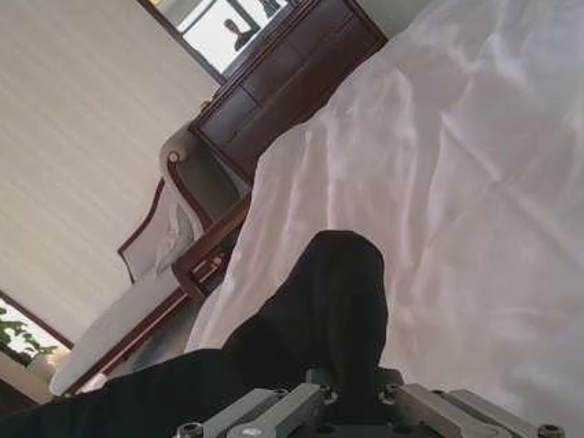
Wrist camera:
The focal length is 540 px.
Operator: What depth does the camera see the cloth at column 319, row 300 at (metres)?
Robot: 0.232 metres
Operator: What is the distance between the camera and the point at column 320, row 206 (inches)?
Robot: 33.8 inches
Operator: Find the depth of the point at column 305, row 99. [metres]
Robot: 3.087 metres
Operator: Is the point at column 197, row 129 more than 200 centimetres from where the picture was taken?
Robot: Yep
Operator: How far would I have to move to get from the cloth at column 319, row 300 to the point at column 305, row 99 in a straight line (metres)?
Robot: 2.941 metres
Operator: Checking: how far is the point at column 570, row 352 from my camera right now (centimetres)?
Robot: 28.4 centimetres
